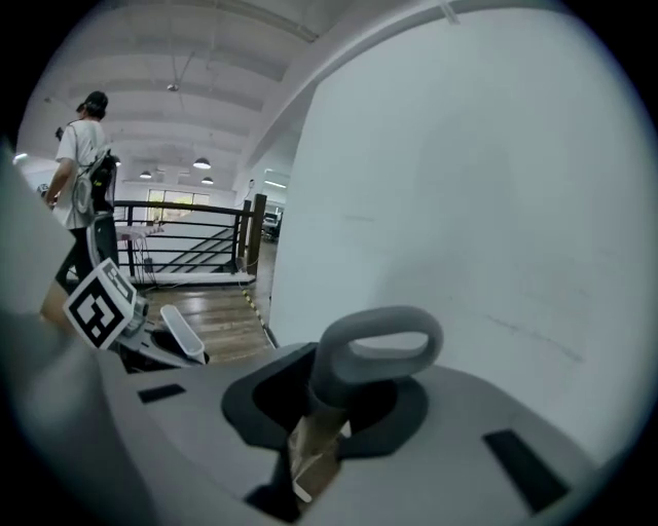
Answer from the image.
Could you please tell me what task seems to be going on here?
No clear manipulation task is visible; the device appears to be held or carried through an indoor space while a person with a backpack stands nearby.
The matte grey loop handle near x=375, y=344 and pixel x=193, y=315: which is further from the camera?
pixel x=193, y=315
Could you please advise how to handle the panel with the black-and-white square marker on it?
Hold it by its edges so that the printed pattern stays clean and uncovered.
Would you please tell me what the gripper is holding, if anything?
Nothing that can be clearly seen
